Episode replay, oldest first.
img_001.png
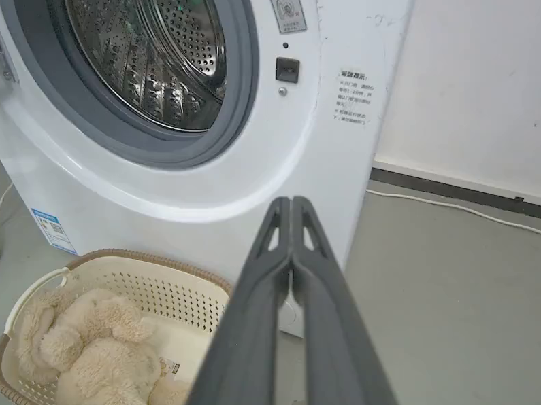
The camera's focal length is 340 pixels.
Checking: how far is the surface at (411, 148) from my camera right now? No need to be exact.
It's roughly 85 cm from the lens.
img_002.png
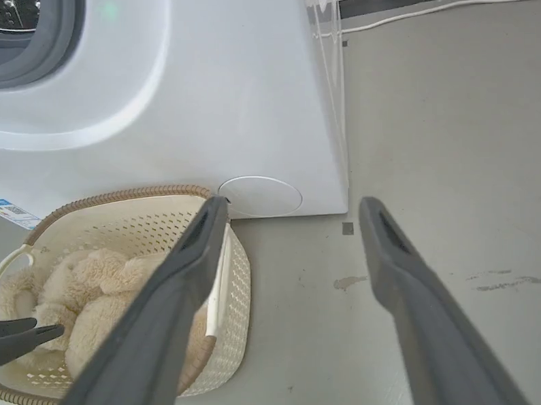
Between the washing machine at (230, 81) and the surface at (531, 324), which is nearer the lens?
That would be the washing machine at (230, 81).
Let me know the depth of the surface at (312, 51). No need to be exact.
Around 25 cm.
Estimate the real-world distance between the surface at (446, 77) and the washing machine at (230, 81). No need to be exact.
approx 48 cm
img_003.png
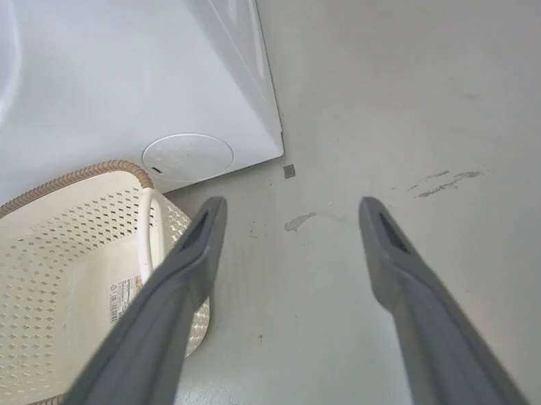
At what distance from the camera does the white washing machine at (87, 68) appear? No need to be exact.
It's about 28 cm away.
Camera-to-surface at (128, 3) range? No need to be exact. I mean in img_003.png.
Roughly 24 cm from the viewpoint.
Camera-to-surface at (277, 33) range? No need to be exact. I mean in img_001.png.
Estimated at 29 cm.
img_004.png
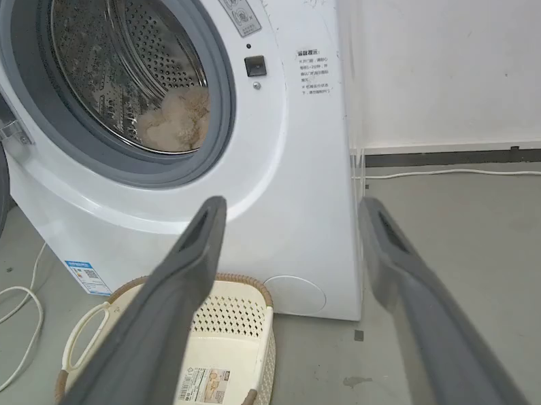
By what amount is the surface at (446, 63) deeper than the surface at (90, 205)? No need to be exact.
Around 18 cm deeper.
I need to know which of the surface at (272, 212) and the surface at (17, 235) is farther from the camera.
It's the surface at (17, 235).
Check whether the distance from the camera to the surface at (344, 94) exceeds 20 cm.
Yes
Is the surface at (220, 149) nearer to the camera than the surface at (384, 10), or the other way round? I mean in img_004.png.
The closer one is the surface at (220, 149).
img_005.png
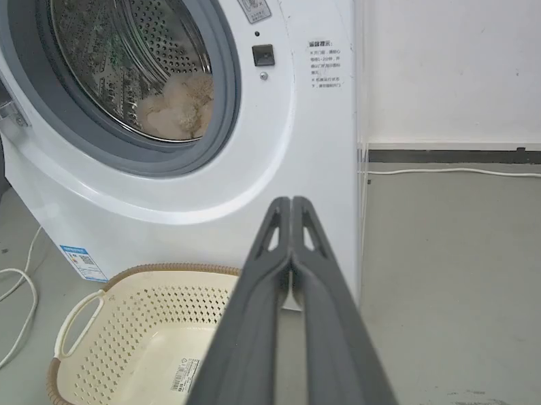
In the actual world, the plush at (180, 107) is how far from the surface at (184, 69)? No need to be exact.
Best guess: 12 cm.
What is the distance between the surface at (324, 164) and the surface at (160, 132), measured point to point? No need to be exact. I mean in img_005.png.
Around 40 cm.
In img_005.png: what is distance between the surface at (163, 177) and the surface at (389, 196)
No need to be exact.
About 59 cm, straight-line.
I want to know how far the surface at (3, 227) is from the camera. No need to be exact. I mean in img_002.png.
Its depth is about 73 cm.
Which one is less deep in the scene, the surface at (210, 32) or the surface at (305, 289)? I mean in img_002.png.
The surface at (210, 32) is closest.
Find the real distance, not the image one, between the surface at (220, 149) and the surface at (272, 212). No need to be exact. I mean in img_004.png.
About 11 cm.
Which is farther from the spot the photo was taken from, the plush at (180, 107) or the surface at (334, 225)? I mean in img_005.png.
I think the plush at (180, 107).
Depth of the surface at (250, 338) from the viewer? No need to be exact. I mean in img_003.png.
42 cm, roughly.
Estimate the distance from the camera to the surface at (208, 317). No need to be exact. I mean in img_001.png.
Somewhere near 58 cm.
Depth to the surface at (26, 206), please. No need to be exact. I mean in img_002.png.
Approximately 55 cm.
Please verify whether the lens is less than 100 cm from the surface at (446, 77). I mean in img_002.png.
Yes
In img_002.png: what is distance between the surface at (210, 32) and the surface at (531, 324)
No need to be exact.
I'd say 45 cm.
